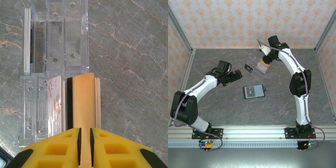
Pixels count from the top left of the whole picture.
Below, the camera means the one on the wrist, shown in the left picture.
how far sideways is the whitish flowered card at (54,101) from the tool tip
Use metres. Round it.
0.03 metres left
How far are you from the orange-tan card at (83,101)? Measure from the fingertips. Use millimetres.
approx. 29 millimetres
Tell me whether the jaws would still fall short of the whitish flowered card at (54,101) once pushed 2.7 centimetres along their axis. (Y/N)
Y
